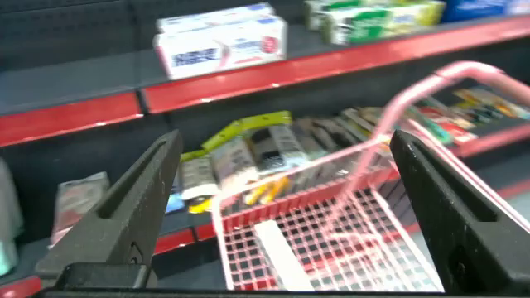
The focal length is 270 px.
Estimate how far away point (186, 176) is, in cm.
72.7
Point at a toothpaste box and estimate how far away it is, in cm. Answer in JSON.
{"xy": [242, 44], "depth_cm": 40.8}
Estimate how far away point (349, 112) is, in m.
0.90
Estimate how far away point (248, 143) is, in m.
0.77
